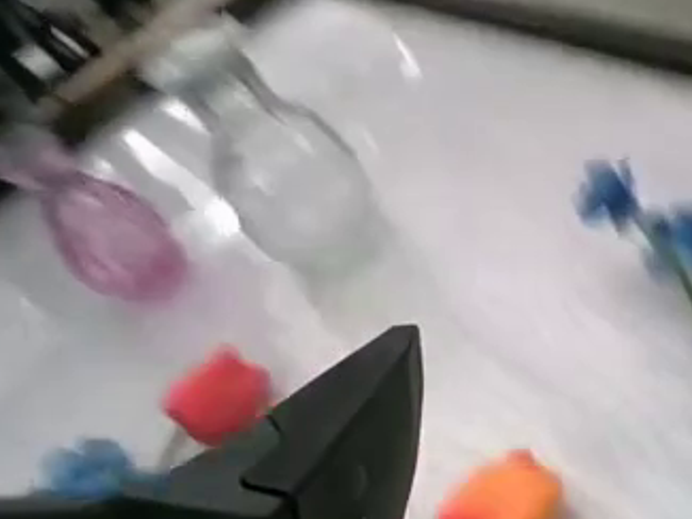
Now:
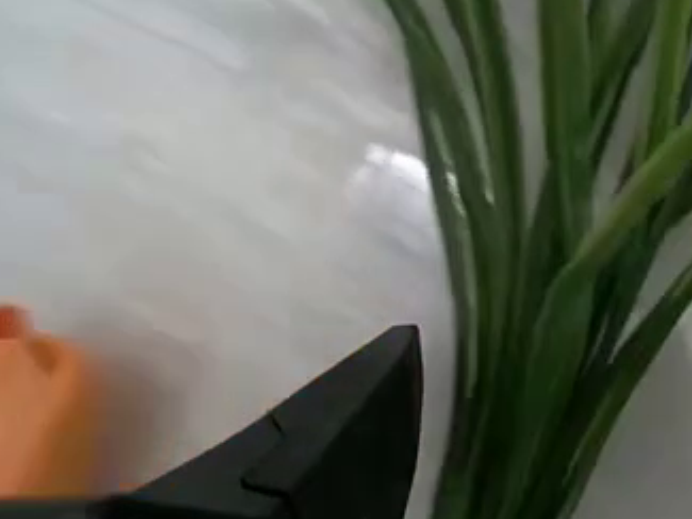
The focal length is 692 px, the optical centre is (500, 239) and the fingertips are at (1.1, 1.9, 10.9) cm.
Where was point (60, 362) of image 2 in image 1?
[547, 477]
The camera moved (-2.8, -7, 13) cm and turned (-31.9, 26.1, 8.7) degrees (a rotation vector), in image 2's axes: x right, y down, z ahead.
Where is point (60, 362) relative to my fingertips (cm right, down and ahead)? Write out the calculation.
Same point in image 1: (547, 477)
Lens distortion: small
With the camera's turn undone = (547, 477) rotated by (31.9, -26.1, -8.7) degrees = (220, 93)
Parallax in y = 93 - 362 = -269 px
Pixels from centre = 93 - 239 = -146 px
Depth = (focal length · move down - pixels from centre · move ahead) / parallax = (692 · (-7) - (-146) · 13) / (-269) = (-4844 - (-1898)) / (-269) = -2946 / (-269) = 11.0 cm
Right of the camera = (x - centre x) · depth / focal length = (60 - 500) · 11.0 / 692 = -7.0 cm
Down from the camera = (y - centre y) · depth / focal length = (362 - 239) · 11.0 / 692 = 2.0 cm
From the fingertips = (right, down, depth) - fingertips = (-7.0, 2.0, 11.0) - (1.1, 1.9, 10.9) = (-8.1, 0.1, 0.1) cm
Would closing now pinch that exact spot? no
